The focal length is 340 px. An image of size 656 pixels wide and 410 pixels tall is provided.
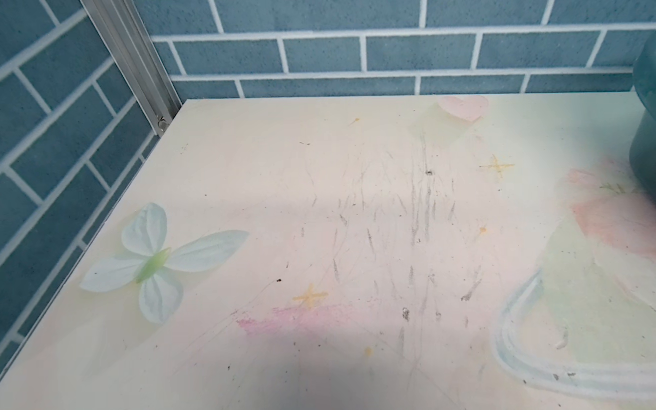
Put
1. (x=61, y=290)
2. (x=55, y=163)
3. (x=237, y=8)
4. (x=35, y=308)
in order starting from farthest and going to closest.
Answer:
(x=237, y=8)
(x=55, y=163)
(x=35, y=308)
(x=61, y=290)

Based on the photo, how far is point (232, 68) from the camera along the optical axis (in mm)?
437

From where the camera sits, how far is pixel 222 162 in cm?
34.0

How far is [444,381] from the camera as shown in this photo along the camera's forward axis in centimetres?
17.3

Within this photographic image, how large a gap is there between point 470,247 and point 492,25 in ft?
0.808

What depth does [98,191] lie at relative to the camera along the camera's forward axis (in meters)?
0.387

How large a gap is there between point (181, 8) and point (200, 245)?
262 millimetres

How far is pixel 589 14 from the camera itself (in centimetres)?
33.1

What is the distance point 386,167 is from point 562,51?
0.796 feet

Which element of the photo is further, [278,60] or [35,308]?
[278,60]

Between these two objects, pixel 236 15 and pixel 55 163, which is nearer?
pixel 55 163

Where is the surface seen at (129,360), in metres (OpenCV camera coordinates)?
(-0.121, 0.091, 0.214)

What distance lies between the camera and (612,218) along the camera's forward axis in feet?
0.761

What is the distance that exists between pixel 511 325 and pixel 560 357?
0.098 feet

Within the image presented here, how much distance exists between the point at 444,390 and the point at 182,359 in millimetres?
158

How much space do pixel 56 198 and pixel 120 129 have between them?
107mm

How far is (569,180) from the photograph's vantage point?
265 mm

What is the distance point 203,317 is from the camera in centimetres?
22.6

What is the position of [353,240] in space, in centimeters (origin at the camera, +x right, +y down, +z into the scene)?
(2.0, 2.7, 25.2)

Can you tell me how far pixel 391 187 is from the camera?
11.34 inches

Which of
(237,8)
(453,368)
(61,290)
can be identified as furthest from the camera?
(237,8)

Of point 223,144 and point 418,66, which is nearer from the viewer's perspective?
point 223,144

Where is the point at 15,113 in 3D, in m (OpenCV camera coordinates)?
(-0.250, -0.066, 0.318)
